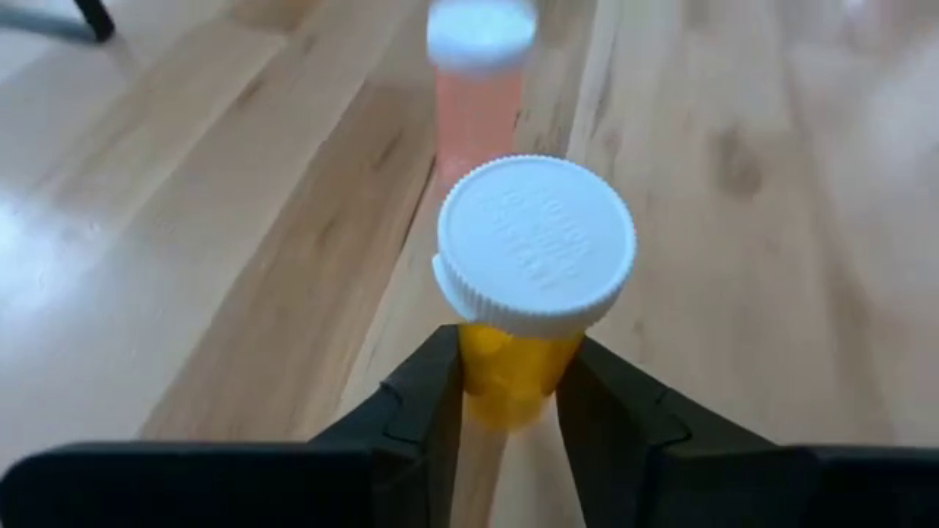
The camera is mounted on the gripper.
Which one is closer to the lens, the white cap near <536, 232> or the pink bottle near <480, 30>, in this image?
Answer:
the white cap
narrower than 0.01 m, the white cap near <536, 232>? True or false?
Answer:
false
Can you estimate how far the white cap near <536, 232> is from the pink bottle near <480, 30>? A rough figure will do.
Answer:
around 7 cm
